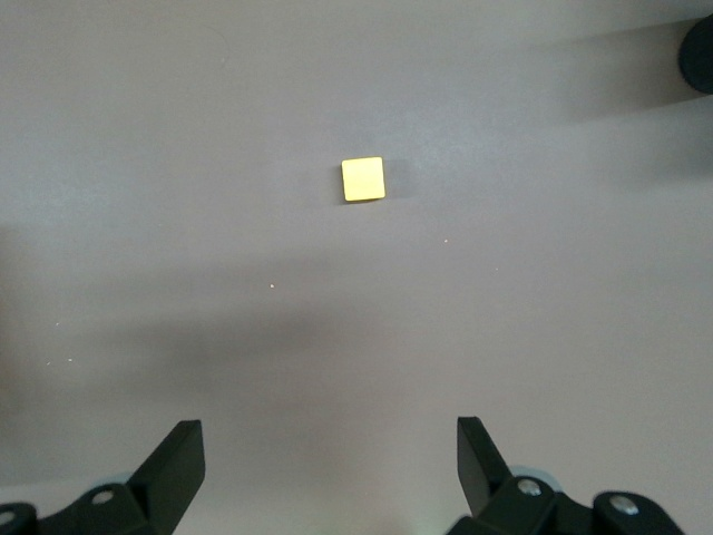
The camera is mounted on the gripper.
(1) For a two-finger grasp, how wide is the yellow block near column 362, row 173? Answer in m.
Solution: Roughly 0.049 m.
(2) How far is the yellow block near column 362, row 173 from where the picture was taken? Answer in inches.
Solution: Its depth is about 20.6 in.
